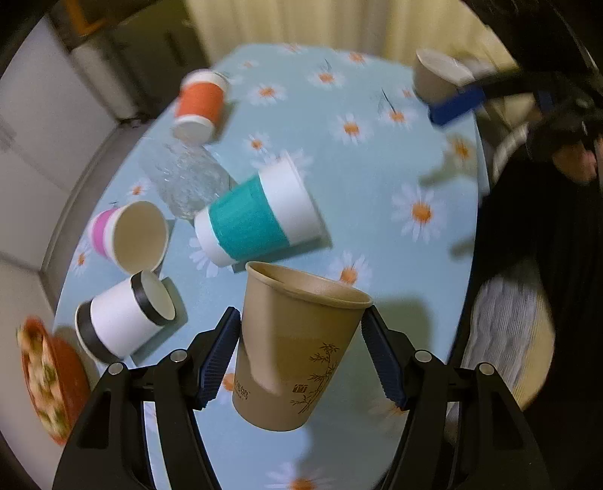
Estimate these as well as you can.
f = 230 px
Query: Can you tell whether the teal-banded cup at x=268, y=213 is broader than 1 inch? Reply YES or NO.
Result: YES
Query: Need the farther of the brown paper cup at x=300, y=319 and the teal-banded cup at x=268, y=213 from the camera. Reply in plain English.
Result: Comparing the teal-banded cup at x=268, y=213 and the brown paper cup at x=300, y=319, the more distant object is the teal-banded cup.
